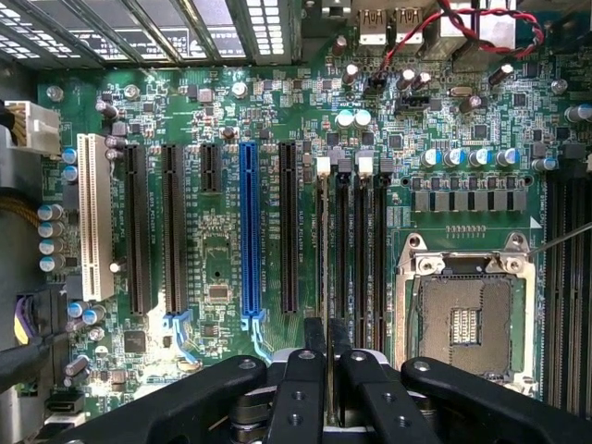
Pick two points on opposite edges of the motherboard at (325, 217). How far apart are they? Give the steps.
Actual span ≈ 26.8 cm
Edge pixels: (40, 230), (545, 208)
Apparent span = sqrt((545 - 40)^2 + (230 - 208)^2) = 505 px
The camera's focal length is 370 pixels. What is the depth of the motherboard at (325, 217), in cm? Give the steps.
Distance from the camera = focal length * actual span / apparent span = 370 * 26.8 / 505 = 19.6 cm
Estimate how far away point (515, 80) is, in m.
0.191
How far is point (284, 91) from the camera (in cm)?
19.3
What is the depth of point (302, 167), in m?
0.194
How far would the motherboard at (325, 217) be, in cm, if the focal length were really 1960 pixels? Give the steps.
Distance from the camera = focal length * actual span / apparent span = 1960 * 26.8 / 505 = 104.0 cm
